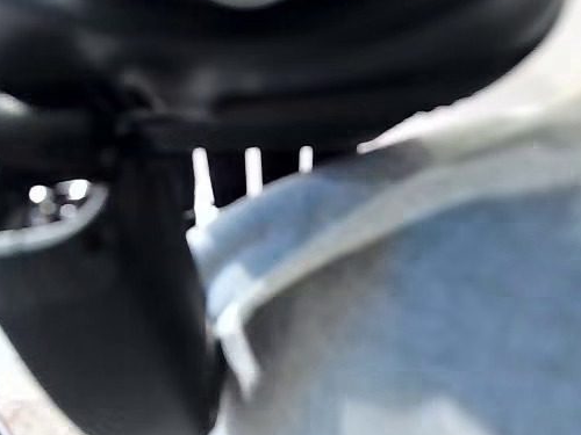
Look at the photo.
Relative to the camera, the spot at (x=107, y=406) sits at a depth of 8.0 centimetres.
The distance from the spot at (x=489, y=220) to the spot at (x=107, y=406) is 11.4 centimetres.
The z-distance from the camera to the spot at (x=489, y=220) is 10.8 centimetres.
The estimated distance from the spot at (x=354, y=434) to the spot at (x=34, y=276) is 9.9 centimetres.
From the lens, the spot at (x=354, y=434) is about 10.9 centimetres away.
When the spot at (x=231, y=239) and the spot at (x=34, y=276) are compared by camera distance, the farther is the spot at (x=231, y=239).
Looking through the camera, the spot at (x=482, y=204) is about 13.2 centimetres away.
